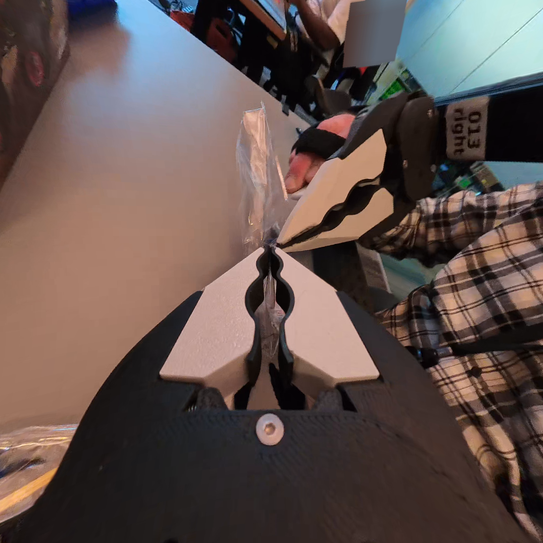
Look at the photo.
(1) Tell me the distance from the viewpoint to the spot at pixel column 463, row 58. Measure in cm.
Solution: 201.0 centimeters
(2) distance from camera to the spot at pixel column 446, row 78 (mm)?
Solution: 2098 millimeters
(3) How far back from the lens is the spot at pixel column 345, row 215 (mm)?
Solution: 153 millimeters
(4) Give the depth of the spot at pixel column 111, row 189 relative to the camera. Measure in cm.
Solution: 20.9 centimeters
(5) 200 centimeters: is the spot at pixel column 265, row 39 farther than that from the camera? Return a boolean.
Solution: false
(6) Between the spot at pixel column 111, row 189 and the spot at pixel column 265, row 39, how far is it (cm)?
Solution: 164.2 centimeters
